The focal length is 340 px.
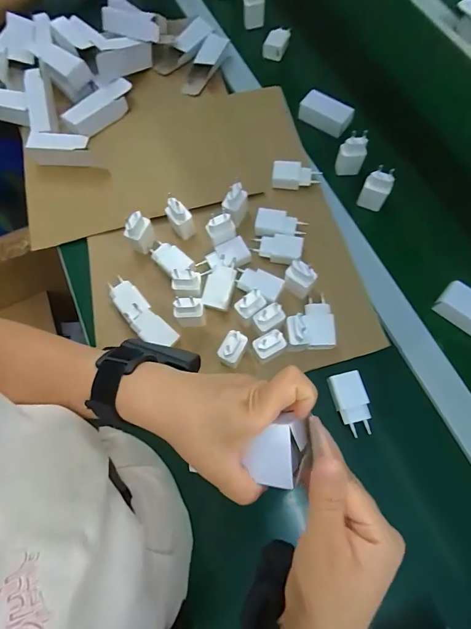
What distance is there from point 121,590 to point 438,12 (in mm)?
1032

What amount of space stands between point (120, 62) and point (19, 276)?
1.652 feet

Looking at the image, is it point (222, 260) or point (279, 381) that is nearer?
point (279, 381)

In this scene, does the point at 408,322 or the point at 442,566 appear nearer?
the point at 442,566

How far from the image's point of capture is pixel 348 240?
56.1 cm

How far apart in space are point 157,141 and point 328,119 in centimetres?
34.1

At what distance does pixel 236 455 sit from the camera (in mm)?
232

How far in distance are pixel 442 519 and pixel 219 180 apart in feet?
2.50

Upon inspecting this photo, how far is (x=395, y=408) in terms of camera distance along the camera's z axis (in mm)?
576

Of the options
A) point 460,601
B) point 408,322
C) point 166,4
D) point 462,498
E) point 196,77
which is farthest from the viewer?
point 166,4

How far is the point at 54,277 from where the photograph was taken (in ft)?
2.64

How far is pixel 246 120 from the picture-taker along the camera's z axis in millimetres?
708

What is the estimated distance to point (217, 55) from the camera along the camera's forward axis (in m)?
0.68

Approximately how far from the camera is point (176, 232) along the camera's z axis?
1.827 ft

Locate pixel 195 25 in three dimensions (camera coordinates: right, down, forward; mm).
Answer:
(-77, -554, 661)

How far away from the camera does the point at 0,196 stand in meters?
1.45

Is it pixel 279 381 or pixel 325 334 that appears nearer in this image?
pixel 279 381

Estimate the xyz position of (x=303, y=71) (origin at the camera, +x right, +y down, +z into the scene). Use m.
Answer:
(0.139, -0.496, 0.702)

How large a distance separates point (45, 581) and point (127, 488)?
0.14 meters

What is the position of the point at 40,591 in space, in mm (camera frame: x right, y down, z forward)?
(-93, 133, 165)

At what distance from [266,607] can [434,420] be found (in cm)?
42.8

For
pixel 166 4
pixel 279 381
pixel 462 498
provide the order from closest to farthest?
1. pixel 279 381
2. pixel 462 498
3. pixel 166 4

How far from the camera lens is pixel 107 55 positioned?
0.61 meters
